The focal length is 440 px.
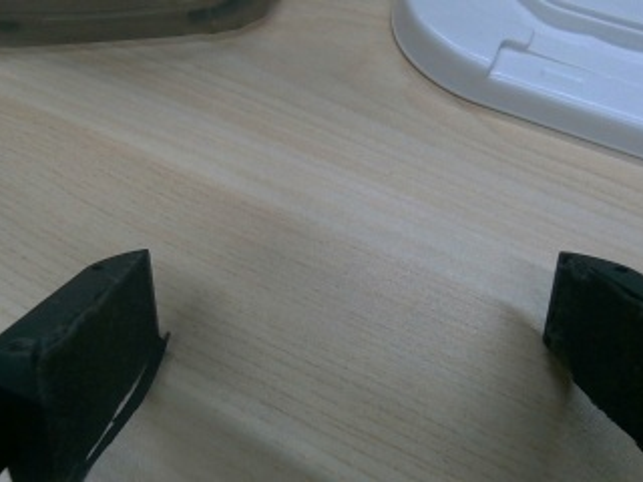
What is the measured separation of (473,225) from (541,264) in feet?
0.062

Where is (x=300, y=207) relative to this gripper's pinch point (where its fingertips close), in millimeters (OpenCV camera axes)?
(-12, -17, 5)

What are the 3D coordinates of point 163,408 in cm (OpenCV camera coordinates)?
(-3.4, 3.6, 9.2)

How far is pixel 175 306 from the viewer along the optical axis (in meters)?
0.103

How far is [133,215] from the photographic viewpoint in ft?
0.376

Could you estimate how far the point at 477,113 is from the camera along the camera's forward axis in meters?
0.135

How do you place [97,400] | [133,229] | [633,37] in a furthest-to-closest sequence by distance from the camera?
[633,37]
[133,229]
[97,400]

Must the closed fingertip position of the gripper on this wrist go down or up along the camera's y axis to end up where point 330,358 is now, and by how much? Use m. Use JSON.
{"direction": "down", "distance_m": 0.018}

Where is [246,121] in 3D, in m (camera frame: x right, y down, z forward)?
(-0.023, -0.036, 0.131)

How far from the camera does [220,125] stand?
0.130m

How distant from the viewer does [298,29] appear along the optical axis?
0.497ft

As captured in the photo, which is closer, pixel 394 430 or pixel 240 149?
pixel 394 430

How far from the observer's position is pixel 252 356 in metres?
0.098

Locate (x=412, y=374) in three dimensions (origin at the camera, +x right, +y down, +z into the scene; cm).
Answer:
(2.0, 3.0, 9.7)

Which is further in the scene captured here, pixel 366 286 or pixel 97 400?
pixel 366 286

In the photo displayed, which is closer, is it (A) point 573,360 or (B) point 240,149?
(A) point 573,360

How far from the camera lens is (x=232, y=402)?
93 millimetres

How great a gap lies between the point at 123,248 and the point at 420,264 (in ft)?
0.249

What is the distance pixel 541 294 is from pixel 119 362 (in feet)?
0.309

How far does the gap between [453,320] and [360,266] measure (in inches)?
1.00

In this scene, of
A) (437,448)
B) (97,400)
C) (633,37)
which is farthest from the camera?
(633,37)

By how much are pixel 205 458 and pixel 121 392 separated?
0.026 metres

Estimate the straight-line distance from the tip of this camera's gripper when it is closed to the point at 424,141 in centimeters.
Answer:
4.7

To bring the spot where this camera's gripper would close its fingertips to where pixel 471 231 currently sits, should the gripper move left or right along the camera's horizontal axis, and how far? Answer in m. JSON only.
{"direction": "right", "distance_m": 0.033}

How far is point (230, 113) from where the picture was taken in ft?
0.434

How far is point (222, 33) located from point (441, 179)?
92 mm

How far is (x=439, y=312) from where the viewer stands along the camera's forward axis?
0.104 m
